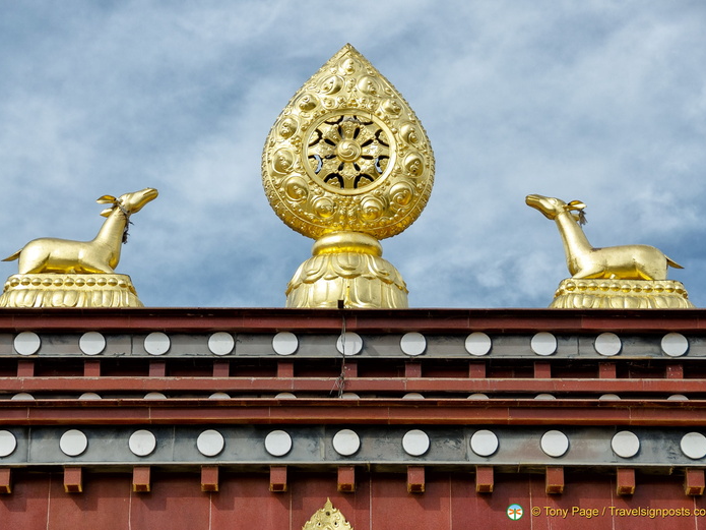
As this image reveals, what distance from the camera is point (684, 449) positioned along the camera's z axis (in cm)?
2869

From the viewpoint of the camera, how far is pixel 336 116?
34.8 m

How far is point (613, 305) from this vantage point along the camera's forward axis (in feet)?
106

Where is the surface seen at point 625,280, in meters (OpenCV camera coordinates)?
(4.52, 0.25, 32.89)

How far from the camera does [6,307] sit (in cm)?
3139

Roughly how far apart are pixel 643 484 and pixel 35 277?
10669 mm

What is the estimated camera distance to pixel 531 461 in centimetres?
2868

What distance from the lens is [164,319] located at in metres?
31.1

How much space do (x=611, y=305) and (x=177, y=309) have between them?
23.2ft

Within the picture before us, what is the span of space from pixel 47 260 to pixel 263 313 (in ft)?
13.9

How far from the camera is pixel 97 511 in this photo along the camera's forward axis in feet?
94.0

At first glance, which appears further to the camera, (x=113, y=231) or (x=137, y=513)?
(x=113, y=231)

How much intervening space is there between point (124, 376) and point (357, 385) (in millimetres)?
3619

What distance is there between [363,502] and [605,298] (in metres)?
6.20

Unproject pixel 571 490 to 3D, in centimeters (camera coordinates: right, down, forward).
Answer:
(318, 328, 2884)

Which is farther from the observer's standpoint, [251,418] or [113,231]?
[113,231]

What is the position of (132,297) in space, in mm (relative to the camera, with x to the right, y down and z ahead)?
(-3629, 535, 32584)

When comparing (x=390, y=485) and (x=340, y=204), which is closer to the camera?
(x=390, y=485)

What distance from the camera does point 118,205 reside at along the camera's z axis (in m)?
34.4

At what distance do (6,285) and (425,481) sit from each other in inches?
330

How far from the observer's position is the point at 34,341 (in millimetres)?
31158
